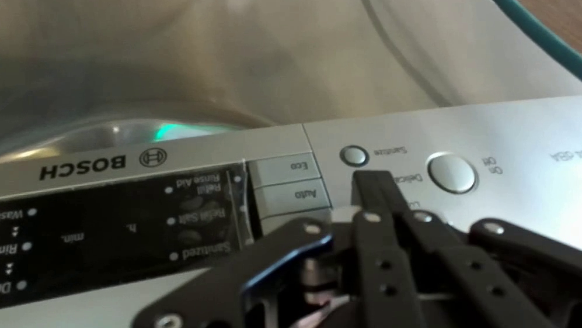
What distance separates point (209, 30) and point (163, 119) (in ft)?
0.39

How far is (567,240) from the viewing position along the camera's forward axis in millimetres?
170

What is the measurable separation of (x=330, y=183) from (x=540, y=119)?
4.71 inches

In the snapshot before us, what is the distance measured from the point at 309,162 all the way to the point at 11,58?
0.23 metres

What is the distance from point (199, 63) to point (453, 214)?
195 millimetres

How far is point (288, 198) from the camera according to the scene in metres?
0.17

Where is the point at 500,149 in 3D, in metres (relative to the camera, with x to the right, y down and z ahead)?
(0.098, -0.007, 0.199)

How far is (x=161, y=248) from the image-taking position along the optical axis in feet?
0.52

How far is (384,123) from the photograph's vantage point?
0.20 m

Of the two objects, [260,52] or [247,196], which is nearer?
[247,196]

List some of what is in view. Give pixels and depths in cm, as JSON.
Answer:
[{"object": "Auto button", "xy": [293, 197], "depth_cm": 17.5}]

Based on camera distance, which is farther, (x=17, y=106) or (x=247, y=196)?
(x=17, y=106)

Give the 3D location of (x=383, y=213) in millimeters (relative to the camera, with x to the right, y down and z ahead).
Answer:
(29, 15, 134)

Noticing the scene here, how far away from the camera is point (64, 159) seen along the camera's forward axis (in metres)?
0.18

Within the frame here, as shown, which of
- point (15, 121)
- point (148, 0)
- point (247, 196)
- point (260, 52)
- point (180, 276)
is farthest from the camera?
point (148, 0)

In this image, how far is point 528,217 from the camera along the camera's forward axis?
17.6 cm

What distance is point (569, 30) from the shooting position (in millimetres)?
327

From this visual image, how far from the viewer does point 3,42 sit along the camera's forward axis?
30.1 cm
